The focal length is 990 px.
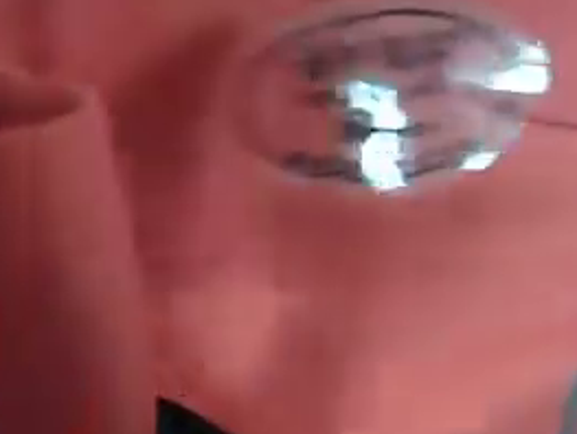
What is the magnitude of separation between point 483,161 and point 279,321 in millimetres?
40

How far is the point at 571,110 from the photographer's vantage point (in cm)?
16.2

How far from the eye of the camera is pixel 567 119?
16.2 centimetres

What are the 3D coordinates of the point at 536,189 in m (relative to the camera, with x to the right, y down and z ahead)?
(0.038, -0.004, 0.163)

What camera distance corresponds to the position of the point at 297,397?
15.9 cm

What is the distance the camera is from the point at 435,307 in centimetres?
16.2

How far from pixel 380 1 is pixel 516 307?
5.5cm

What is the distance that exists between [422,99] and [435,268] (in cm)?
2.7

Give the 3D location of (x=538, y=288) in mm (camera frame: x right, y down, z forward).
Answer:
(40, 12, 167)

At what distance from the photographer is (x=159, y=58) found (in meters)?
0.145

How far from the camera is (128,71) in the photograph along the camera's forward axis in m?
0.144

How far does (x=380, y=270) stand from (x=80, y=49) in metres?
0.058

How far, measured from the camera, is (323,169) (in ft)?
0.504

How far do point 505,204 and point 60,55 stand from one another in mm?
73

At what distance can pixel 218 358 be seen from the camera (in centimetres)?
15.4

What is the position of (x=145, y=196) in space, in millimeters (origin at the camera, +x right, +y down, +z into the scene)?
(-21, -3, 147)

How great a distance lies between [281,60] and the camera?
5.85 inches
